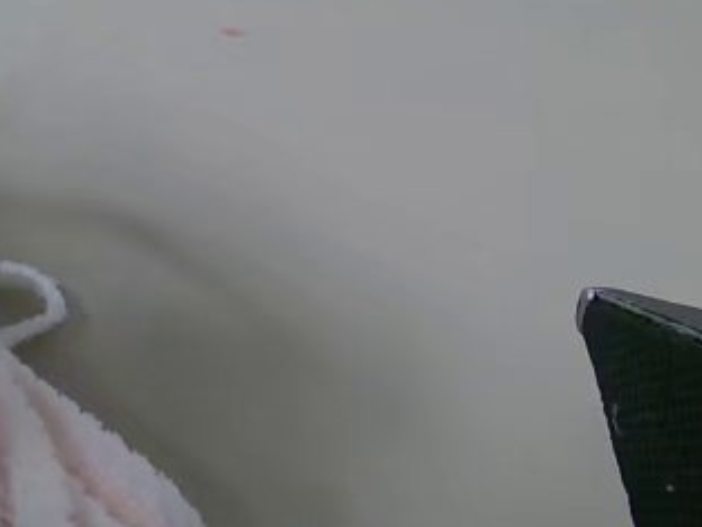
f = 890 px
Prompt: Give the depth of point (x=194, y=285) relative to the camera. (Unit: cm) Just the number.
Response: 23.1

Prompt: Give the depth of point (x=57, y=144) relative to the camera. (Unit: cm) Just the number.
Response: 26.8

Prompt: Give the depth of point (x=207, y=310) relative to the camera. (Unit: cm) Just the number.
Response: 22.5

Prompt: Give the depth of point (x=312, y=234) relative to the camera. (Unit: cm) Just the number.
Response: 25.1

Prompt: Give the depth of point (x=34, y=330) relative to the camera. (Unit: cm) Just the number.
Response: 20.9

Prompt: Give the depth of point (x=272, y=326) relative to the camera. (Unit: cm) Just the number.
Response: 22.4

